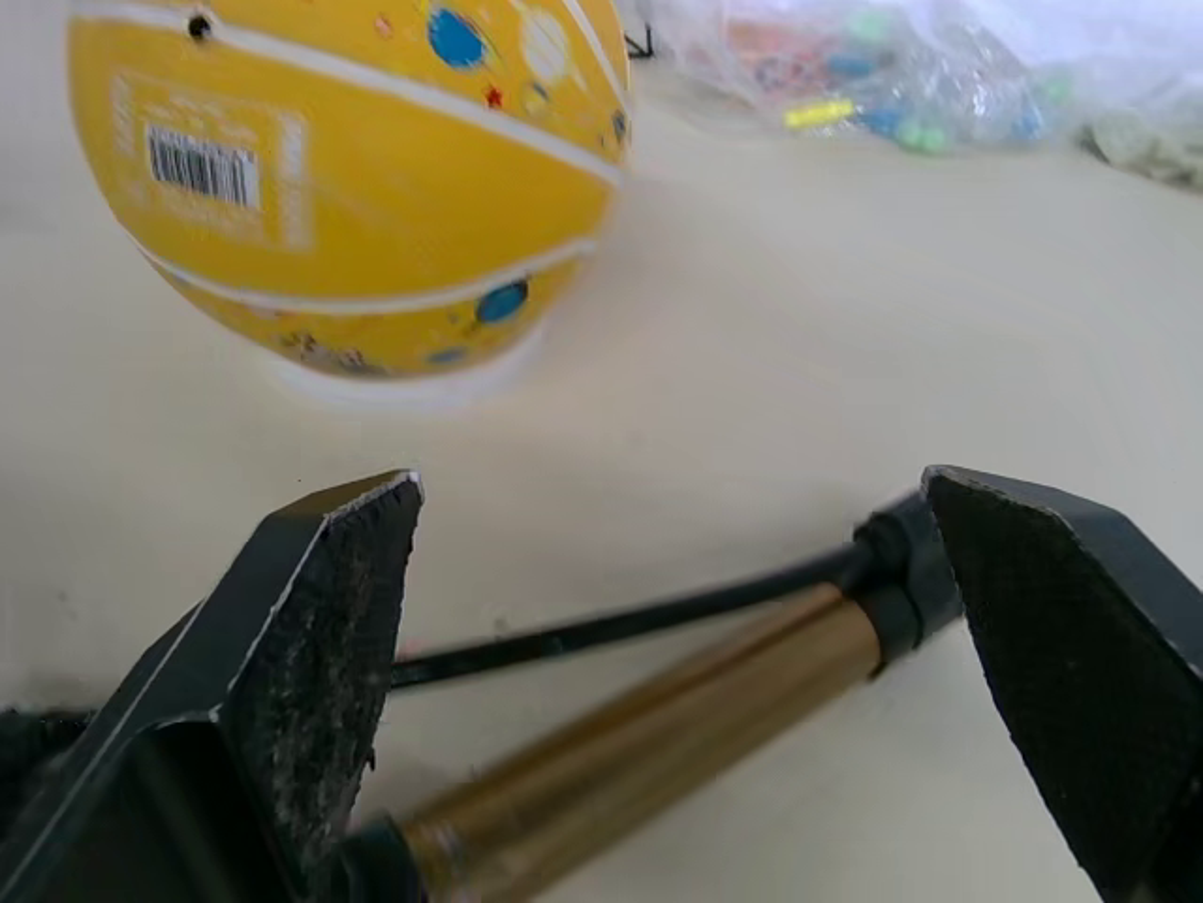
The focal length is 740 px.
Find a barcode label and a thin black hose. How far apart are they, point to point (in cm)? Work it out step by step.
Barcode label: pixel (215, 170), depth ≈ 17.6 cm
Thin black hose: pixel (846, 565), depth ≈ 19.0 cm
Difference across the image ≈ 18.4 cm
Depth difference = 19.0 - 17.6 = 1.4 cm
Straight-line distance = √(difference across the image² + depth difference²) = √(18.4² + 1.4²) = 18.5 cm
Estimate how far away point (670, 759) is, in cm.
16.4
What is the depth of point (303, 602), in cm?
6.6
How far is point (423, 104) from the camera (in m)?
0.17
